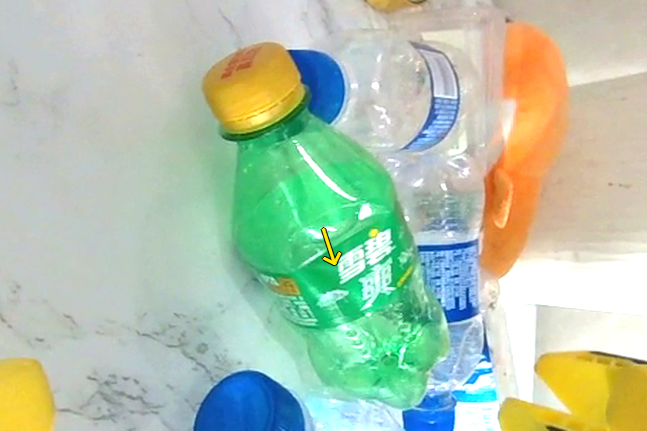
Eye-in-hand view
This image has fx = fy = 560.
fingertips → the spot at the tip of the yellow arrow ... 9 centimeters
